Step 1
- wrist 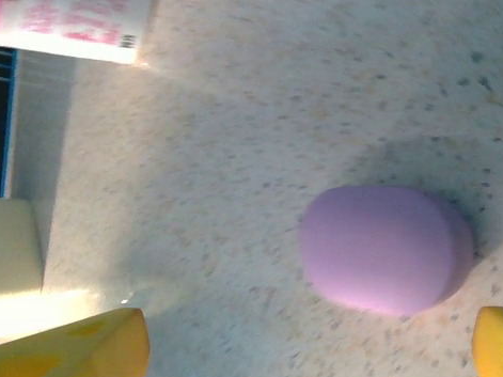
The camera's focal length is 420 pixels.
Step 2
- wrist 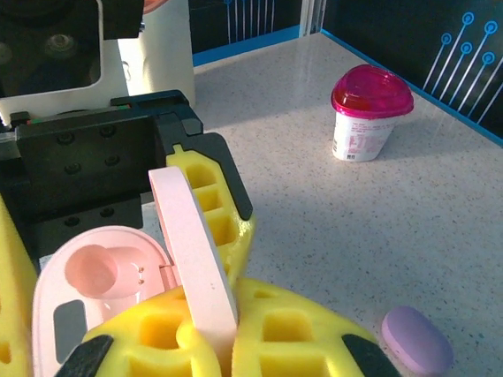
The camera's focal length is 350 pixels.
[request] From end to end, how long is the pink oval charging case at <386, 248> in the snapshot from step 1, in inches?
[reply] Measured along its longest side, the pink oval charging case at <386, 248> in the snapshot from step 1 is about 2.3 inches.
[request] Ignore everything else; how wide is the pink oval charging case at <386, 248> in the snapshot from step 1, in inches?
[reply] The estimated width of the pink oval charging case at <386, 248> in the snapshot from step 1 is 1.6 inches.
